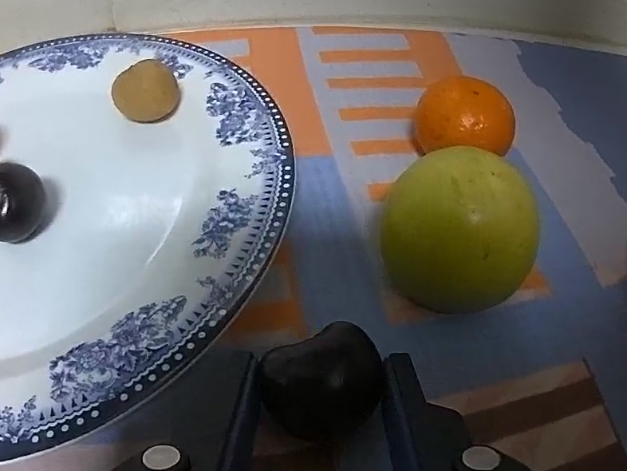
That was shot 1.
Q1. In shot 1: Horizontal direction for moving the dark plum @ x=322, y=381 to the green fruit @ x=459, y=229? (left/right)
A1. Right

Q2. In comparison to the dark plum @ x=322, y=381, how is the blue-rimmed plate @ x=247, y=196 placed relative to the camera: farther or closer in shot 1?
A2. Farther

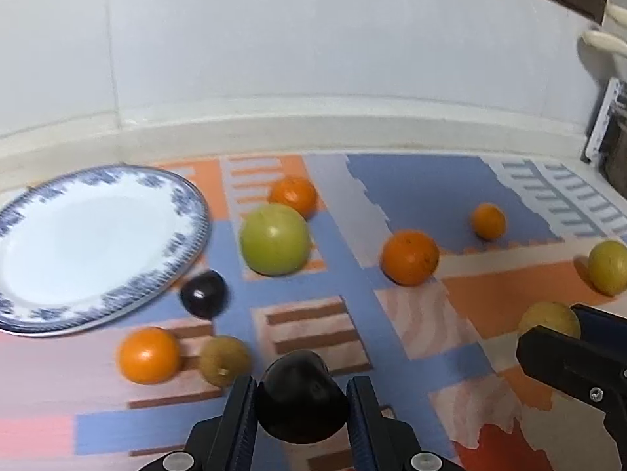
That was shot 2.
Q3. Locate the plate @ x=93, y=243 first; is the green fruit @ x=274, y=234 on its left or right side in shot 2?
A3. Right

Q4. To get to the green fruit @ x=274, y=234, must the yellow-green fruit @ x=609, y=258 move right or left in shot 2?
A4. Left

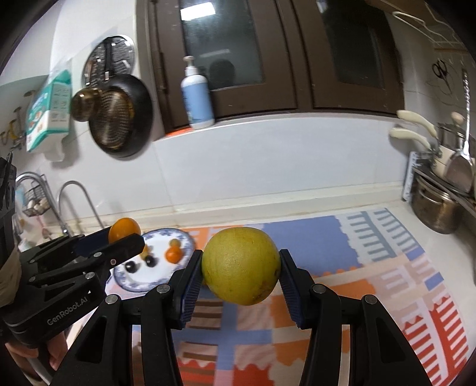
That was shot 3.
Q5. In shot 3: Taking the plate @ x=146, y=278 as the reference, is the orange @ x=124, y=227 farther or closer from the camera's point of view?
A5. Closer

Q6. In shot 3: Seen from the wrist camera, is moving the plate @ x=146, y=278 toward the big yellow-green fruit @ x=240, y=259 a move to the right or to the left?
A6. Right

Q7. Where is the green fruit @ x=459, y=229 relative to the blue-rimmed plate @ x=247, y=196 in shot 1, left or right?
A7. Right

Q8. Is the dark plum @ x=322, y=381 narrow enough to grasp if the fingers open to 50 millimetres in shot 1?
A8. Yes

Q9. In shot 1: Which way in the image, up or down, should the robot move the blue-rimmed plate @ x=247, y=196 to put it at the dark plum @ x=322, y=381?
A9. Down

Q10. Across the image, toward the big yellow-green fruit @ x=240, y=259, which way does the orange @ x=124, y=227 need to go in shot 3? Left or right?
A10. Right

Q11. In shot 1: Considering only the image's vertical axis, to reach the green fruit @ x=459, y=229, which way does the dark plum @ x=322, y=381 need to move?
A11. Up

